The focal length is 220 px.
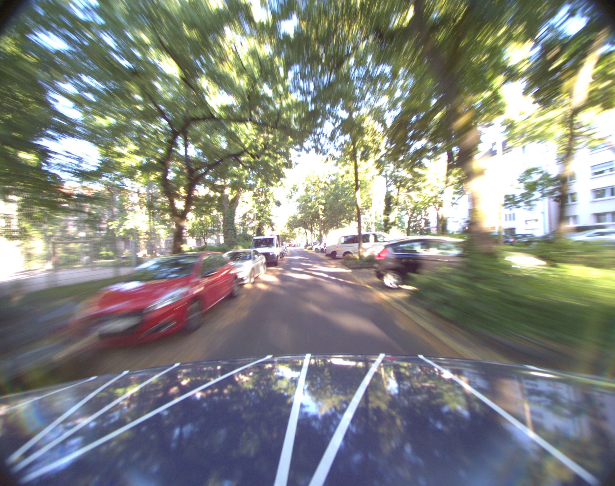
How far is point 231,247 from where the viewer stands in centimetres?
2232

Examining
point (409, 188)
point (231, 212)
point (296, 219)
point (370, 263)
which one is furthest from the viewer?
point (296, 219)

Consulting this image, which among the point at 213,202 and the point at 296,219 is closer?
the point at 213,202

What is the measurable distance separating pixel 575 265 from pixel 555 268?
51 cm

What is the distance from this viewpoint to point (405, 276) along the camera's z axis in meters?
6.15

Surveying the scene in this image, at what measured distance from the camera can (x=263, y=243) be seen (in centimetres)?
1821

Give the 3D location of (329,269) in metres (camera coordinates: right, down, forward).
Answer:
(1.31, 1.56, 12.81)

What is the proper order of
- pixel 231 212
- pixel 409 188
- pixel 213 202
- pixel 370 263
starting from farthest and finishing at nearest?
pixel 231 212 → pixel 409 188 → pixel 213 202 → pixel 370 263

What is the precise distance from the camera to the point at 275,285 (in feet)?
28.7

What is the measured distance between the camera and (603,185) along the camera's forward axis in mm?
24019

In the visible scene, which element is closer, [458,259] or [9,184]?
[458,259]

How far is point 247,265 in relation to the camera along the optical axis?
8.74 metres

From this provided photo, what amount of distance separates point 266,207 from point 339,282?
34554 millimetres

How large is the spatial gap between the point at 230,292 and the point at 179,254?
617 cm

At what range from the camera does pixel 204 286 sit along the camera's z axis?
15.6 ft

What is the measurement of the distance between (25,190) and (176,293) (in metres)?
5.36

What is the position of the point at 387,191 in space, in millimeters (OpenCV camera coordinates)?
(7662, -4893, 20888)

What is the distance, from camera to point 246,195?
33534 mm

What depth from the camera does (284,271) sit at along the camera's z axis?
13.3m

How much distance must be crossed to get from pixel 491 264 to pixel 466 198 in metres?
1.20

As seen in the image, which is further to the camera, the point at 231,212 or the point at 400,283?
the point at 231,212

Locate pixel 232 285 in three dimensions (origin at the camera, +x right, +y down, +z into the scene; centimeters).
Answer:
(-224, 128, 655)

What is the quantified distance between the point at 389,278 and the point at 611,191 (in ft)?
135
